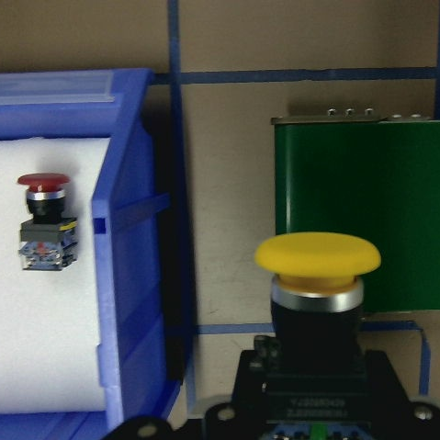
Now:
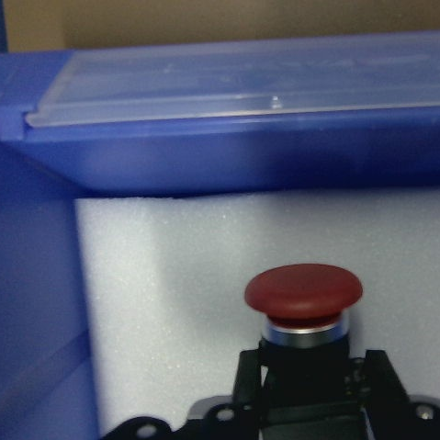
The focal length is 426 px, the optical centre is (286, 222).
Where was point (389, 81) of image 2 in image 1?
[47, 93]
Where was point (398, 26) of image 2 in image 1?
[100, 60]
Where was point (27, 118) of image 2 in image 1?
out of view
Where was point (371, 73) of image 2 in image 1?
[42, 90]
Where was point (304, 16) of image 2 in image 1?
[55, 55]
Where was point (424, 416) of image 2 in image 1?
on the gripper
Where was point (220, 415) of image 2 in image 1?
on the gripper
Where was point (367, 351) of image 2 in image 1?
on the gripper
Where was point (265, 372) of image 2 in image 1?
on the gripper
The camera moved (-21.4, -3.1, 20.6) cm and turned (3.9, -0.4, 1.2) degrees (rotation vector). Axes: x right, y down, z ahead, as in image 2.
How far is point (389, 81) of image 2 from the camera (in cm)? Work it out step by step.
Same point in image 1: (47, 93)
Lens distortion: small
With the camera's turn undone = (47, 93) rotated by (-3.9, 0.4, -1.2) degrees = (53, 129)
Disparity in x = 53 - 389 = -336 px
Pixels from centre = 53 - 286 = -233 px
Depth = (focal length · move right - pixels from centre · move ahead) / disparity = (426 · (-21.4) - (-233) · 20.6) / (-336) = (-9116.4 - (-4799.8)) / (-336) = -4316.6 / (-336) = 12.8 cm
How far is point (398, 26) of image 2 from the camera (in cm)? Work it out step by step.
Same point in image 1: (100, 60)
Lens distortion: small
With the camera's turn undone = (100, 60) rotated by (-3.9, 0.4, -1.2) degrees = (105, 97)
Disparity in x = 105 - 398 = -293 px
Pixels from centre = 105 - 286 = -181 px
Depth = (focal length · move right - pixels from centre · move ahead) / disparity = (426 · (-21.4) - (-181) · 20.6) / (-293) = (-9116.4 - (-3728.6)) / (-293) = -5387.8 / (-293) = 18.4 cm
